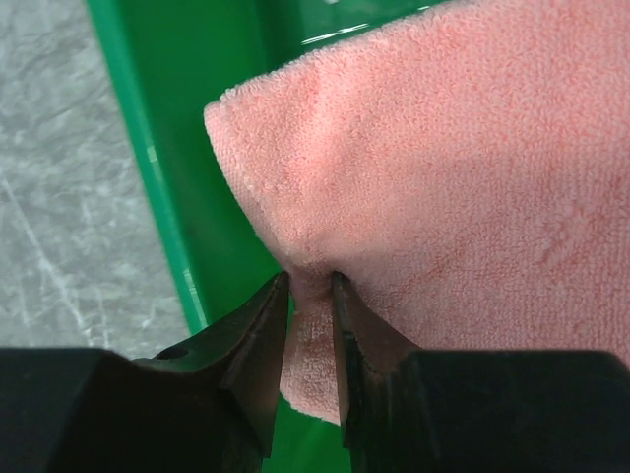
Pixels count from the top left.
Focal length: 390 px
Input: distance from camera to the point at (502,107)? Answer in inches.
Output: 4.6 inches
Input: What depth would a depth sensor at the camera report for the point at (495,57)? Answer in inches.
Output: 4.5 inches
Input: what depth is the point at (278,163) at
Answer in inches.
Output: 4.9 inches
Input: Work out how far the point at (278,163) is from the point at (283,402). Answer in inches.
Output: 3.8 inches
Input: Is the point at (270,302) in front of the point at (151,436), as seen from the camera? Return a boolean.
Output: false
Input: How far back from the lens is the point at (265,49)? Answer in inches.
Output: 5.7 inches
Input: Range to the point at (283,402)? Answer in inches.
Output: 6.2 inches
